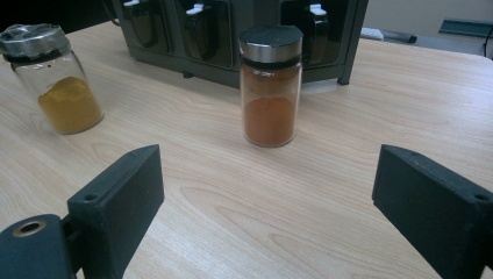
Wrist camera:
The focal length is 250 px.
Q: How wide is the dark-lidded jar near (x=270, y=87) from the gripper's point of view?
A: about 5.8 cm
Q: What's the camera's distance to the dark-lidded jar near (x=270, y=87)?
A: about 22.8 cm
